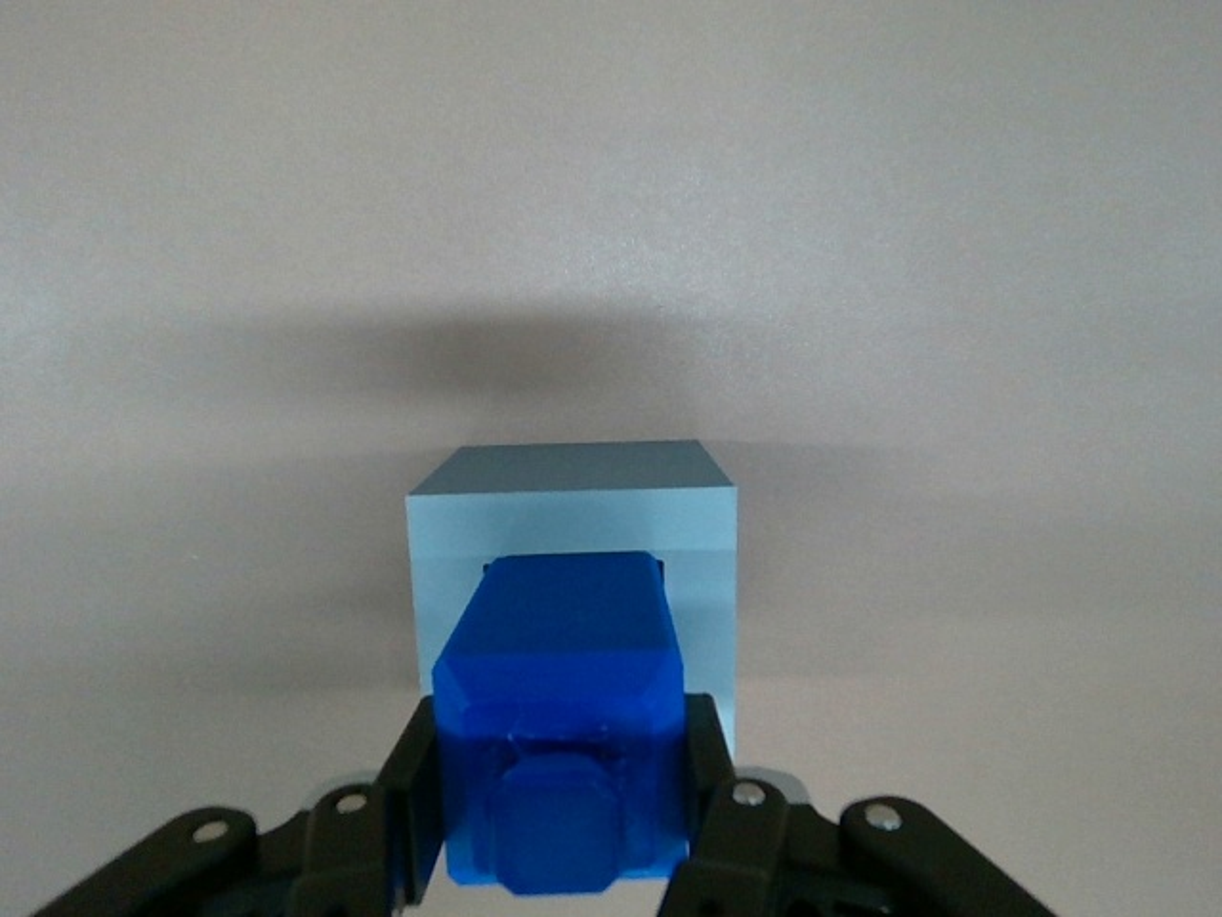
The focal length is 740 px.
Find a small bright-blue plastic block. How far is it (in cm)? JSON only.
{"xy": [558, 673], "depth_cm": 13.5}
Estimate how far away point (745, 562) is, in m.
0.285
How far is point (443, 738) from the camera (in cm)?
12.9
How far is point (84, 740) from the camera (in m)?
0.291
